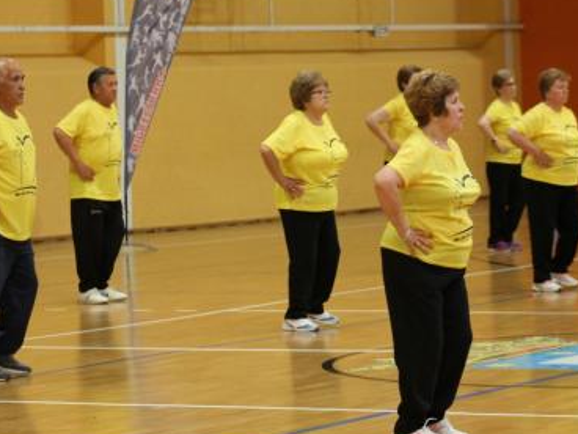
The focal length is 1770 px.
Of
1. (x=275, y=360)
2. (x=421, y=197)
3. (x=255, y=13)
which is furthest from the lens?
(x=255, y=13)

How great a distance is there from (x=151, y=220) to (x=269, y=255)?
4.23m

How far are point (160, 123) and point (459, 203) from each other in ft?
50.4

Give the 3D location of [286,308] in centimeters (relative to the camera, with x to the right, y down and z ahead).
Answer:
(-2, 71, 1369)

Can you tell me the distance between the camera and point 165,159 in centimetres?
2284

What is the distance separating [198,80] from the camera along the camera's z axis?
2313 cm

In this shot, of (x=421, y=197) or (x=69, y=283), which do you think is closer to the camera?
(x=421, y=197)

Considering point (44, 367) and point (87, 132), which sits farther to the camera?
point (87, 132)

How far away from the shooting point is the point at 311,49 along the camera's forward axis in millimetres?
24895

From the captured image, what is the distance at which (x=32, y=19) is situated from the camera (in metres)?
21.5

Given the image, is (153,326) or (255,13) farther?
(255,13)

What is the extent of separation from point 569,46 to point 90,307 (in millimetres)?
14272

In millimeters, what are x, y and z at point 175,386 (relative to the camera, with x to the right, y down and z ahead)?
(-645, 956, 10001)

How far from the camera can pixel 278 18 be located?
2437cm

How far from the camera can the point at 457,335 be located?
25.1 ft

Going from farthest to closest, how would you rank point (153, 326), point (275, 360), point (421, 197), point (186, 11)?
point (186, 11) → point (153, 326) → point (275, 360) → point (421, 197)

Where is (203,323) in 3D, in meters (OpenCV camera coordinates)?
(-0.63, 0.78, 12.99)

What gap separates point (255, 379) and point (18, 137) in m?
1.99

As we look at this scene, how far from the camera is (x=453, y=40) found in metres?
26.9

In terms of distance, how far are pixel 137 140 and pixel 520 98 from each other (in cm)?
978

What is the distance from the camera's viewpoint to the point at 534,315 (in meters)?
12.5

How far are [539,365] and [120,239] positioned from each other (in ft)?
18.4

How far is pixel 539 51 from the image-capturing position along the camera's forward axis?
27223 millimetres
